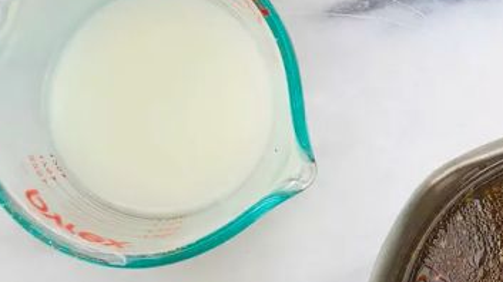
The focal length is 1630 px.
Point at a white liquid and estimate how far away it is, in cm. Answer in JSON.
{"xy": [160, 104], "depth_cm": 61.5}
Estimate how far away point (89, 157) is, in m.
0.62
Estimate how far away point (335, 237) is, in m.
0.64
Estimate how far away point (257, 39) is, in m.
0.62
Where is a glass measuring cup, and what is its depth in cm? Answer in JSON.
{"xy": [30, 50], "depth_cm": 61.4}
